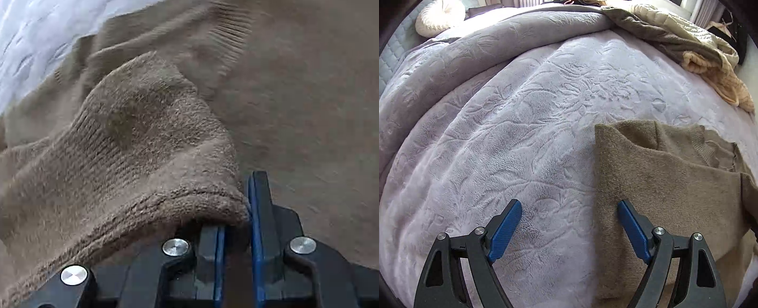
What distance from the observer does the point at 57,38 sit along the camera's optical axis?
28.0 cm

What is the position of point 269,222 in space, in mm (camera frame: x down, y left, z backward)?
(20, -22, -90)

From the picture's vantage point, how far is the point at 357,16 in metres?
0.145

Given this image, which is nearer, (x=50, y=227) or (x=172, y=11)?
(x=50, y=227)

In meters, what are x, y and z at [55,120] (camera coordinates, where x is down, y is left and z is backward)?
(-0.024, 0.111, -0.256)

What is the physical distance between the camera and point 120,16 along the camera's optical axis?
0.231 meters

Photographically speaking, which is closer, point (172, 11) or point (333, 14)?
point (333, 14)

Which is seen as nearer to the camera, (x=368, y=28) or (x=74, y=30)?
(x=368, y=28)

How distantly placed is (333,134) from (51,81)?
9.19 inches

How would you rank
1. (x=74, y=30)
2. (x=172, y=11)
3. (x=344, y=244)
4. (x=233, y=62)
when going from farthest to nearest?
(x=74, y=30), (x=172, y=11), (x=233, y=62), (x=344, y=244)

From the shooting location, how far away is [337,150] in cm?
14.7

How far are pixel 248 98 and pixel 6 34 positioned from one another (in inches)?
13.32

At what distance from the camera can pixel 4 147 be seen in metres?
0.292

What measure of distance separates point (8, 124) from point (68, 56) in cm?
9.6

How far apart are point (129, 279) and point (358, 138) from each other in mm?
122

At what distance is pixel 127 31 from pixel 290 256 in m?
0.199

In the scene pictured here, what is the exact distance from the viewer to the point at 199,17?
0.637 ft

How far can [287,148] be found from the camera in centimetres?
16.0

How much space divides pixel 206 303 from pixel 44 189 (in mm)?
117

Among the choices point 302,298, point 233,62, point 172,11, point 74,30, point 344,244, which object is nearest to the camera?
point 302,298

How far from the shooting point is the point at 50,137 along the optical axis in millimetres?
253

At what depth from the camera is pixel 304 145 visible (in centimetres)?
15.5

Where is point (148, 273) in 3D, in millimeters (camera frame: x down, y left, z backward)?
(29, 10, -74)
